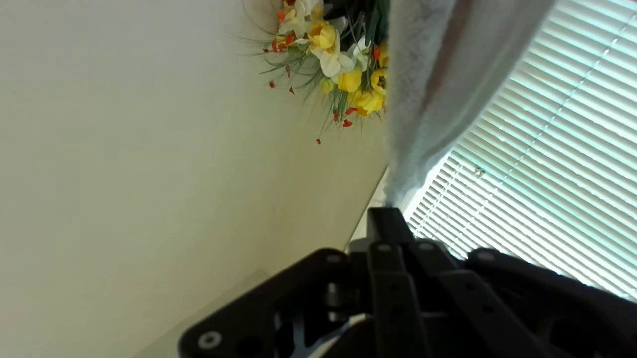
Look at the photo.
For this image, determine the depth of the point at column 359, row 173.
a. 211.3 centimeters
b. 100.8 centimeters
b
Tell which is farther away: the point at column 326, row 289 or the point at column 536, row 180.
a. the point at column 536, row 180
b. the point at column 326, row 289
a
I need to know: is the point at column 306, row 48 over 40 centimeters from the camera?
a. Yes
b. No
a
